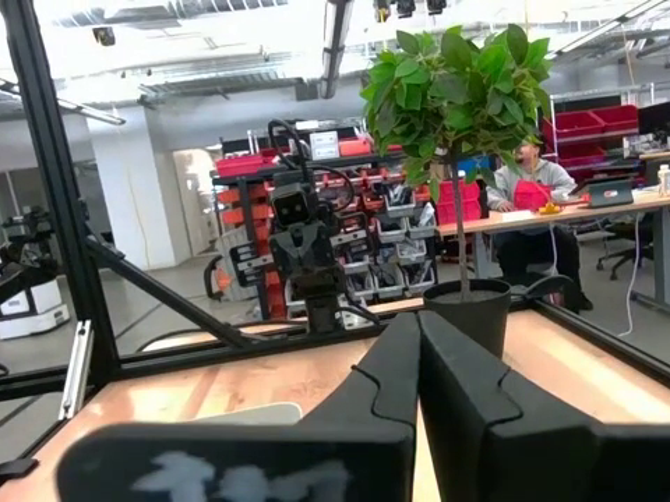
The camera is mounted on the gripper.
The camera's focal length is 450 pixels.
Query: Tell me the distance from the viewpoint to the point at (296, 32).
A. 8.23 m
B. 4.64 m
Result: B.
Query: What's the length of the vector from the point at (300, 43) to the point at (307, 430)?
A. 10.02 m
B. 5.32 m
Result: B.
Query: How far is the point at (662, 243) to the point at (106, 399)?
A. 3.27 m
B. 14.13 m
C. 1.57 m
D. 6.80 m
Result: A.
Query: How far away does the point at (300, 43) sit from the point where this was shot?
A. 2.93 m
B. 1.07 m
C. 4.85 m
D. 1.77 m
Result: C.
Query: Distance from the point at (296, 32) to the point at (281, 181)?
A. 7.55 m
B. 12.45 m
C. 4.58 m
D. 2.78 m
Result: C.
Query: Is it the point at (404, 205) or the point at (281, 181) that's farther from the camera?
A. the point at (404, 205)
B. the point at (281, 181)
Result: A.
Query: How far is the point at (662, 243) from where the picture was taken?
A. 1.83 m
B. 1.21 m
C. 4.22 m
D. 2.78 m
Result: D.
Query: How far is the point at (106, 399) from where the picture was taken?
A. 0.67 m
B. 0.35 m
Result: A.
